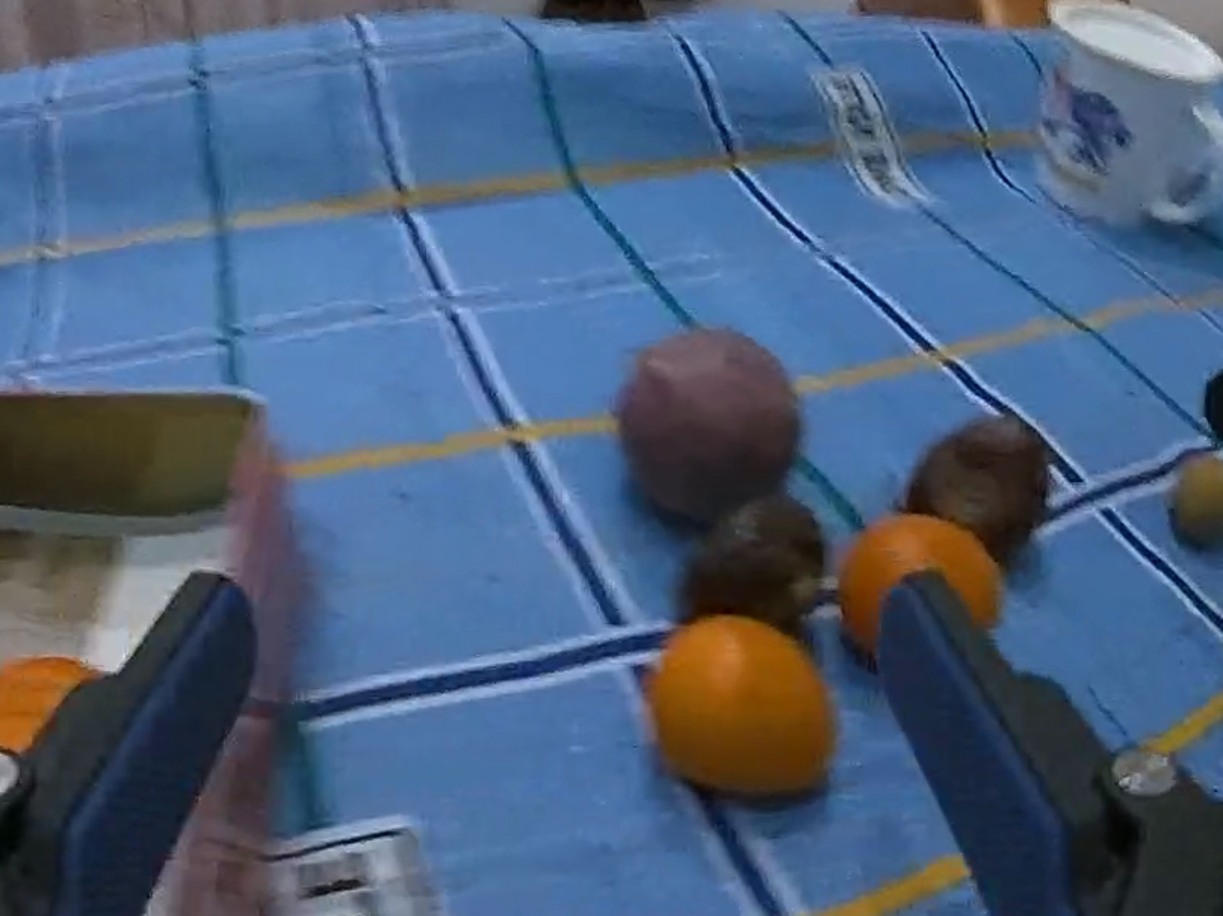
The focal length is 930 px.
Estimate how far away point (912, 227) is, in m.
0.393
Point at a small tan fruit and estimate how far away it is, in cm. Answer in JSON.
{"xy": [1210, 501], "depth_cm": 22.2}
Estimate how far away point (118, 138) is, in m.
0.371
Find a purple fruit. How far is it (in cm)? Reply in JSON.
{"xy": [711, 425], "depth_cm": 22.0}
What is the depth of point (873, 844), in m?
0.161
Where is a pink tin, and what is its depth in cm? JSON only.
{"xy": [46, 458], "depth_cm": 21.7}
